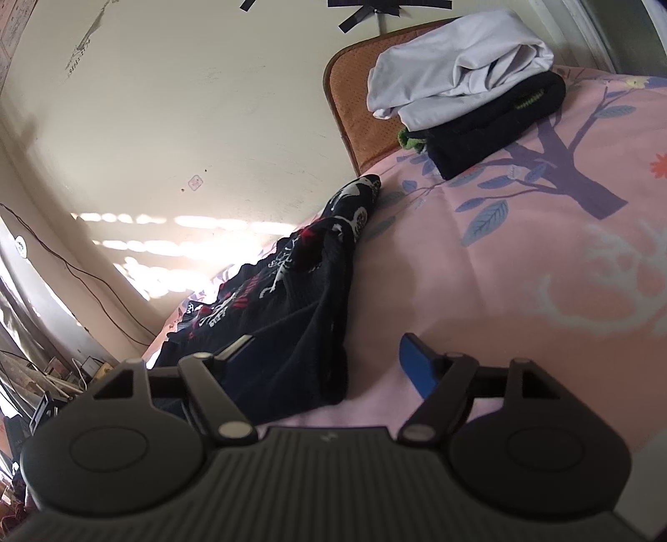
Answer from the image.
distance camera the surface at x=264, y=56
[metres] Just the number. 0.461
Which is further into the scene, the surface at x=94, y=364 or the surface at x=161, y=151? surface at x=94, y=364
depth of the surface at x=519, y=209
[metres] Just the number. 0.179
How far is the surface at x=353, y=116 from me, looking through this camera (metres)? Just the number. 0.493
If you measured straight from the surface at x=353, y=116 to the surface at x=519, y=209 with a ruler, what would you get (metres)? Just the number. 0.394
